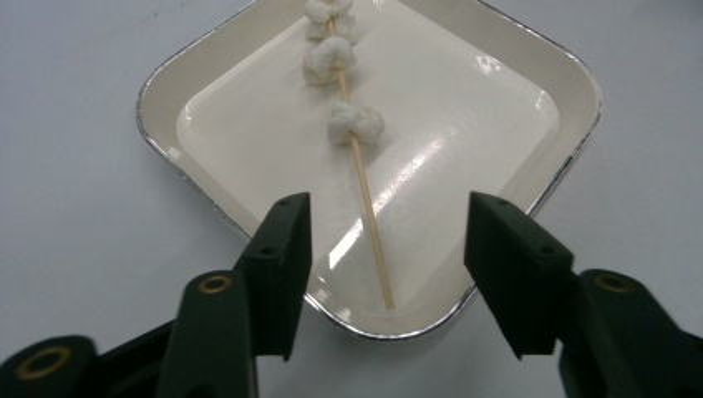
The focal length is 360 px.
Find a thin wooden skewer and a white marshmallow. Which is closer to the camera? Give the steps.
Thin wooden skewer: pixel (330, 24), depth ≈ 18.2 cm
White marshmallow: pixel (355, 120), depth ≈ 14.9 cm
Compare the depths: 14.9 < 18.2
Answer: white marshmallow
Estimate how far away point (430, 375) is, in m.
0.121
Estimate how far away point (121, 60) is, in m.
0.176
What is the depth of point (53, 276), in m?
0.133
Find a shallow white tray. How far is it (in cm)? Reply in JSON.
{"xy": [484, 95], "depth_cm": 16.7}
